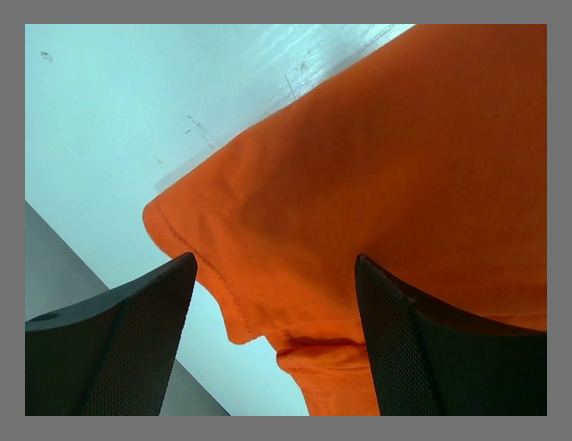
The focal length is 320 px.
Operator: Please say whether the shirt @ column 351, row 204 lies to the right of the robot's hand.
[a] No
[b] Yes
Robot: [b] Yes
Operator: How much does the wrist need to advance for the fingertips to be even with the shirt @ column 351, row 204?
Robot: 0.4 in
